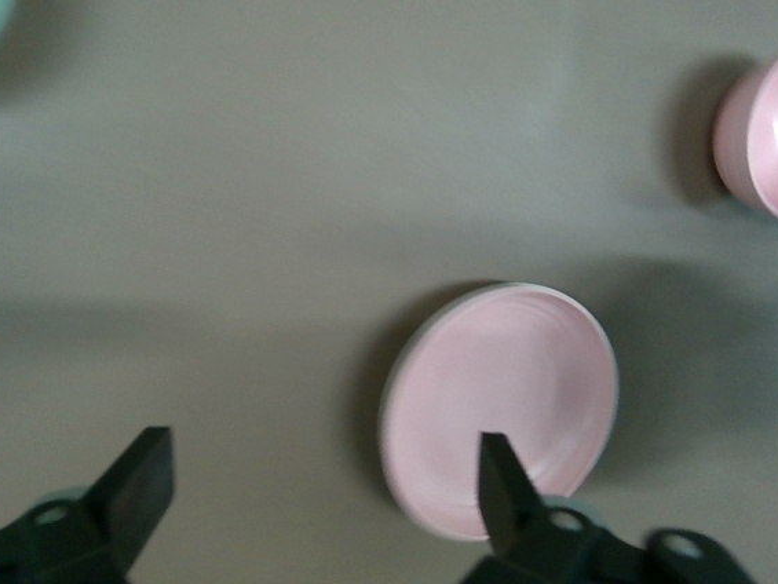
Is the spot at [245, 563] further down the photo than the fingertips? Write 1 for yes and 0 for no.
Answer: 1.
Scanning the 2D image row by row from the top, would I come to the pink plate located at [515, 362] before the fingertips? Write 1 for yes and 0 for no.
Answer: 1.
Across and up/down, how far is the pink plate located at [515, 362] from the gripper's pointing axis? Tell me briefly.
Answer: Move 12.9 cm right and 3.8 cm down.
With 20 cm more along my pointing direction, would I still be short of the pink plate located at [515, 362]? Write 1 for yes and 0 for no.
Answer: 1
